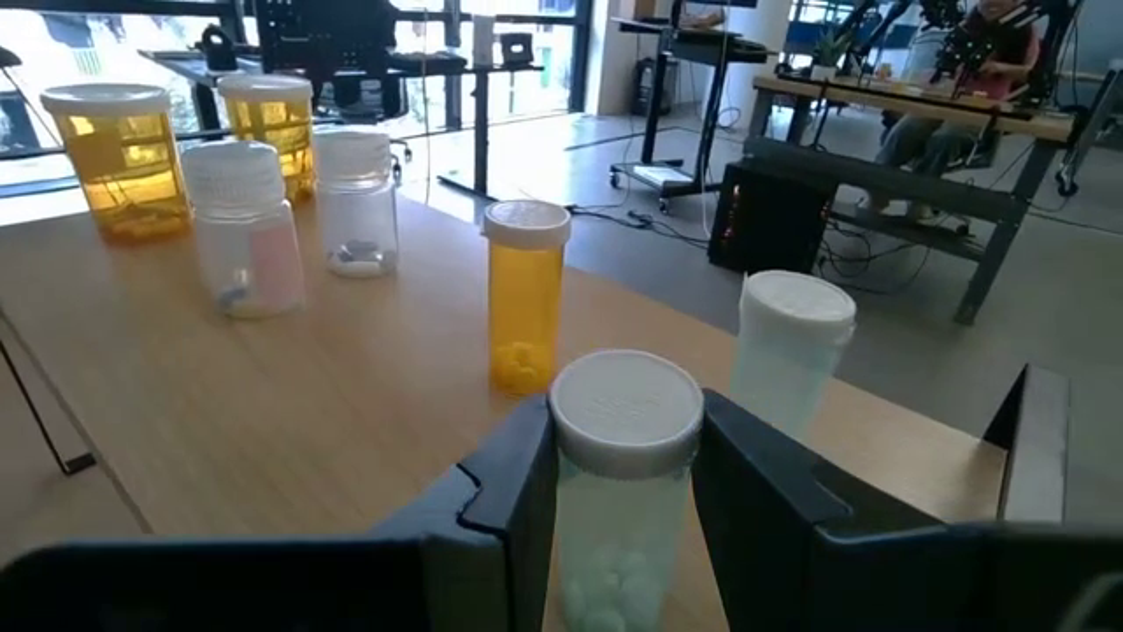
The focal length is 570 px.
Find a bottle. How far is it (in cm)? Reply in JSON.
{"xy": [357, 193], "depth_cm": 23.8}
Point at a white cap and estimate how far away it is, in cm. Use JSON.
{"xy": [625, 397], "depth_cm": 9.4}
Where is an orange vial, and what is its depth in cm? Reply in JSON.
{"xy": [523, 225], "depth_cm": 16.6}
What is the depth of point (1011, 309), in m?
2.705
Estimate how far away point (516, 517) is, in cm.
6.3
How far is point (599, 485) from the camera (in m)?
0.094
